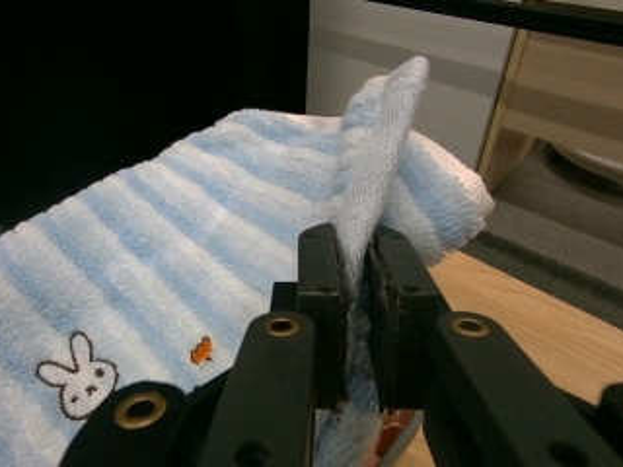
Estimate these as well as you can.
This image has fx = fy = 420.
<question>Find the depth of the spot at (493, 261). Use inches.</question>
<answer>It's about 50.2 in away.</answer>
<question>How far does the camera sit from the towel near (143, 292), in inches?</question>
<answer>That's 5.7 in.</answer>
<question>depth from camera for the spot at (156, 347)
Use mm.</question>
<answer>128 mm, roughly.</answer>
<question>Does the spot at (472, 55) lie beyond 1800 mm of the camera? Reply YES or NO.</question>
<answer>NO</answer>
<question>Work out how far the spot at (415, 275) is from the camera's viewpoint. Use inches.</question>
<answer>3.3 in or so.</answer>
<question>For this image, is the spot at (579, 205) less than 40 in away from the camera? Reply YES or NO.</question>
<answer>NO</answer>
